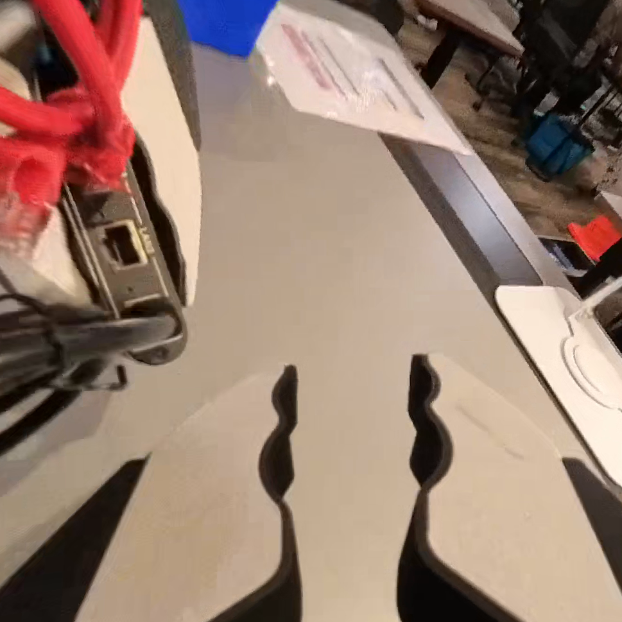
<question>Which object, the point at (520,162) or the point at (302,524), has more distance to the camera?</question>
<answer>The point at (520,162).</answer>
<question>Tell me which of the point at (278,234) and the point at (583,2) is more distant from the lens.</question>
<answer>The point at (583,2).</answer>
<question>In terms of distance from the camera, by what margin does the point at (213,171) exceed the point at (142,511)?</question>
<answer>337 mm.</answer>
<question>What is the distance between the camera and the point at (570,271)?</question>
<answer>2031 mm.</answer>
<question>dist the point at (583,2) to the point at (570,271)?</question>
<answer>2423 mm.</answer>
